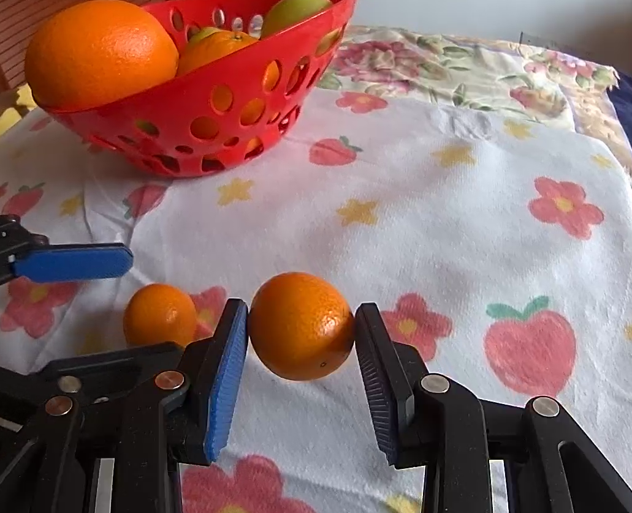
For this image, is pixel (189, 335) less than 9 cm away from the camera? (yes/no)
no
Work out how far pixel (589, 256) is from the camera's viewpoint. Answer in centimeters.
about 17.2 cm
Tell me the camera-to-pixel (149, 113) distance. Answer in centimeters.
about 15.4 cm
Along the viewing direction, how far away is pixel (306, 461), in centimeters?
about 13.0 cm
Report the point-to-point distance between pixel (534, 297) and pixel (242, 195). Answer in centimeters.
about 17.6 cm
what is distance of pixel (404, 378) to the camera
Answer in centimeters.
about 8.5 cm
